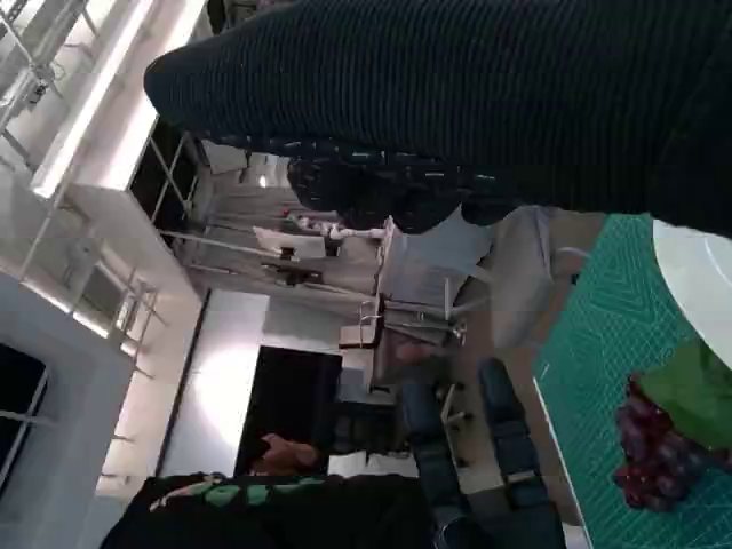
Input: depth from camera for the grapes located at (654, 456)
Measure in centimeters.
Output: Maybe 36 centimeters.
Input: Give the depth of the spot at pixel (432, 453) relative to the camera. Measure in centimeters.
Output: The depth is 24 centimeters.
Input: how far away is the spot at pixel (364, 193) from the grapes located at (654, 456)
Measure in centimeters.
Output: It comes to 37 centimeters.
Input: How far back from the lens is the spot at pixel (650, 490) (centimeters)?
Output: 38 centimeters, roughly.
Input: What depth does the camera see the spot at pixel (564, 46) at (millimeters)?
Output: I'd estimate 61 millimeters.
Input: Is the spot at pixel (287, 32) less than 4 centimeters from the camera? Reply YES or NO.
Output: NO
